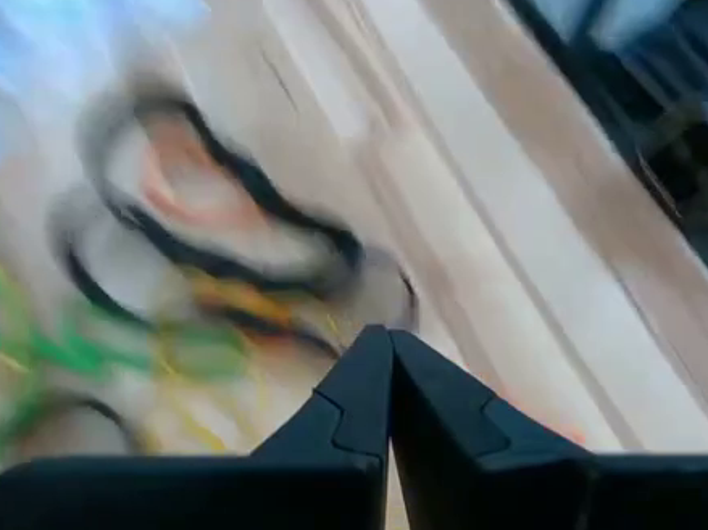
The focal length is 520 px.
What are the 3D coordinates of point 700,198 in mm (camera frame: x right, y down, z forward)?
(165, -31, 250)

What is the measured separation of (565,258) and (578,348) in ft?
0.148

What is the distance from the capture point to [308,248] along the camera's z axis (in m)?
0.239

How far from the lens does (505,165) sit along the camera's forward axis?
27.4 centimetres

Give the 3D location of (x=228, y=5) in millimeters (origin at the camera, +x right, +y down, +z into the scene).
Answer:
(-71, -147, 294)

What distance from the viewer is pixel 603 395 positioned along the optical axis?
232mm

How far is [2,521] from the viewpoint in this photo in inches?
1.34

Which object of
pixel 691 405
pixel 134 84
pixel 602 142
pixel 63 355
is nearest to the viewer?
pixel 63 355

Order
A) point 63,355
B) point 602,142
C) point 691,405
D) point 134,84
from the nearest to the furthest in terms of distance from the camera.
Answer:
point 63,355, point 691,405, point 134,84, point 602,142

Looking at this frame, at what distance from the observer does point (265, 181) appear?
0.241 metres

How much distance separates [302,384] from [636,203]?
7.73 inches

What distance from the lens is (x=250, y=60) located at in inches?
11.04

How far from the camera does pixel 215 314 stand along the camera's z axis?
0.218 m

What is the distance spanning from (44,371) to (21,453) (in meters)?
0.031

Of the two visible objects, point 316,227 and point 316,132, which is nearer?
point 316,227

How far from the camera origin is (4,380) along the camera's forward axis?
7.97 inches

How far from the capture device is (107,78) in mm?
263

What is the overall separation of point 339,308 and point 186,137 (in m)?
0.114

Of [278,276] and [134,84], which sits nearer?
[278,276]

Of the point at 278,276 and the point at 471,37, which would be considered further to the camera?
the point at 471,37

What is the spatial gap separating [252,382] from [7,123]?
0.569 ft

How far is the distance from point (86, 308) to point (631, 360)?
0.242 metres

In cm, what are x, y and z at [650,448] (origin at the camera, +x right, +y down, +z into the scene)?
(12.8, 7.9, 22.6)
